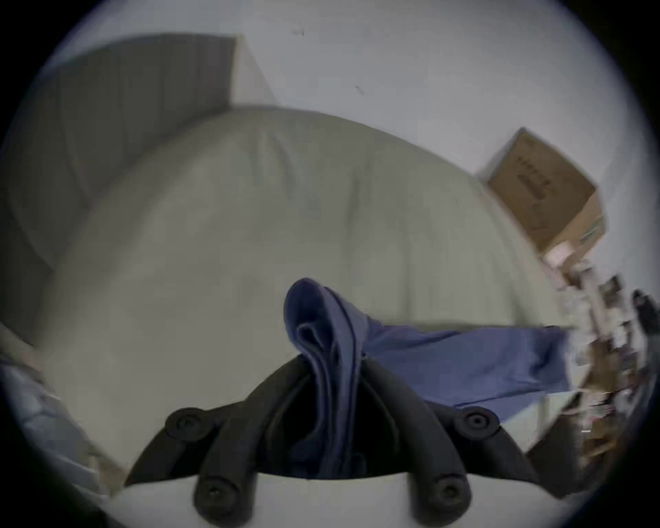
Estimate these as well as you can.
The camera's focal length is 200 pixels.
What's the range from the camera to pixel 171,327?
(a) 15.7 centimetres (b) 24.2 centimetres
a
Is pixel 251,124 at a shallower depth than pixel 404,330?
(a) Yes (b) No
b
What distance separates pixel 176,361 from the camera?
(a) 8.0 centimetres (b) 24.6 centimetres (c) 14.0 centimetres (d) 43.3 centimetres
c
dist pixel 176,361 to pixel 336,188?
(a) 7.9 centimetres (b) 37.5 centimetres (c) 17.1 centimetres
b
